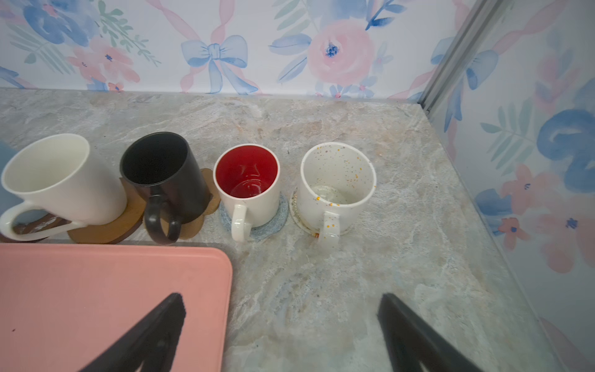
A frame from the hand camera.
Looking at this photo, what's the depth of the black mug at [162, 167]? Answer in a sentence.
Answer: From the viewpoint of this photo, the black mug at [162, 167] is 31.2 cm away.
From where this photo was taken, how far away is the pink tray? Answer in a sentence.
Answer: The estimated depth of the pink tray from the camera is 25.4 cm.
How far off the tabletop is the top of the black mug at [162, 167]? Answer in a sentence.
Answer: Measured up from the tabletop, the highest point of the black mug at [162, 167] is at 10.2 cm.
